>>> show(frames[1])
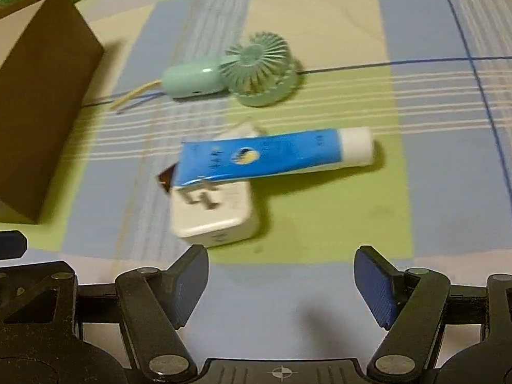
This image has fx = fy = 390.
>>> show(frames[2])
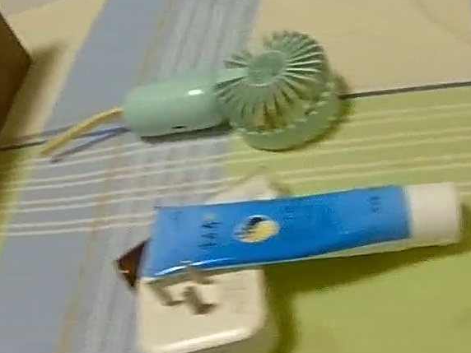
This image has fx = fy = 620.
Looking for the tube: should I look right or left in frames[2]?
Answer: Right
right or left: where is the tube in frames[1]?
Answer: Right
